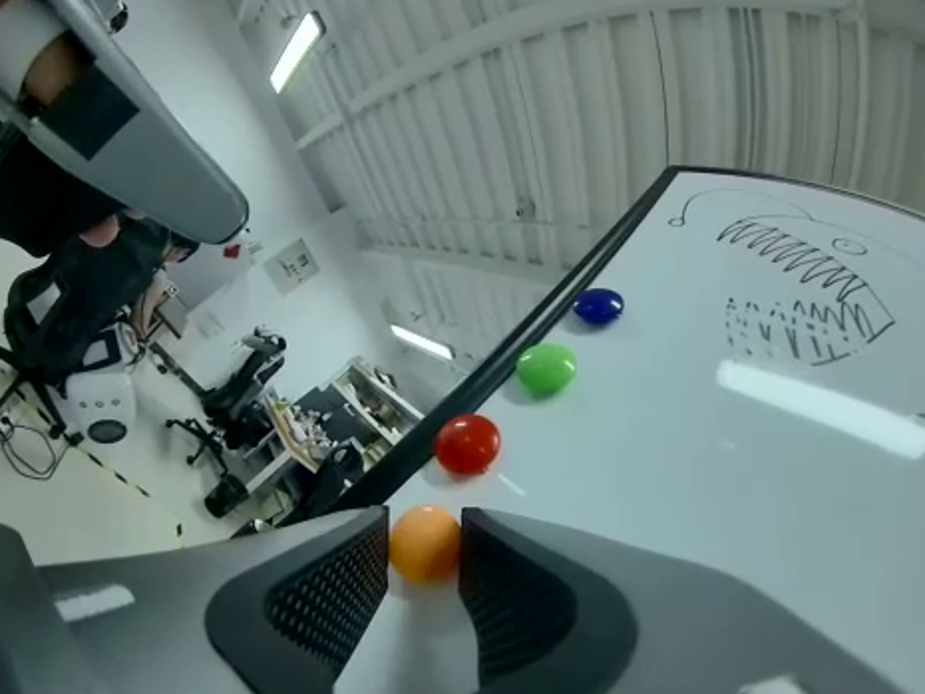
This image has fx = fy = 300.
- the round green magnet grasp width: 0.028 m
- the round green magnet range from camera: 0.141 m
